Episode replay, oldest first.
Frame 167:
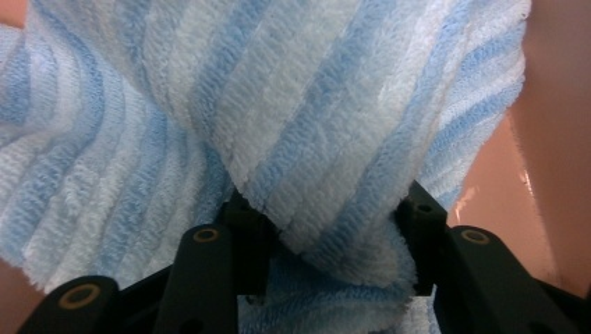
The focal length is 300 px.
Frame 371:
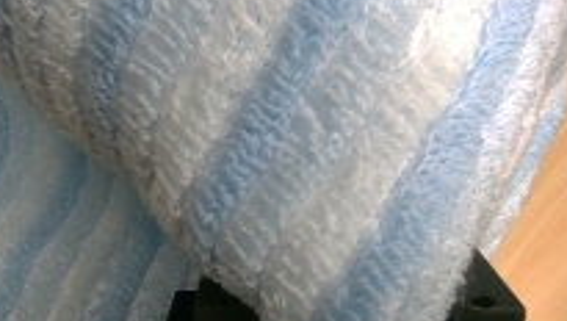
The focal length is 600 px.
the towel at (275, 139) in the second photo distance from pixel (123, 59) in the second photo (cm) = 2.1
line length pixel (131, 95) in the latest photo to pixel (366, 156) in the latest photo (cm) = 2.9
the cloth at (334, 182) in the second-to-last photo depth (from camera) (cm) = 7.8
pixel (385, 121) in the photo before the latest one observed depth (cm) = 7.9
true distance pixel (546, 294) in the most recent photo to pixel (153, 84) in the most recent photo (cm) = 29.2
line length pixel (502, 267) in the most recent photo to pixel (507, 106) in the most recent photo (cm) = 25.4
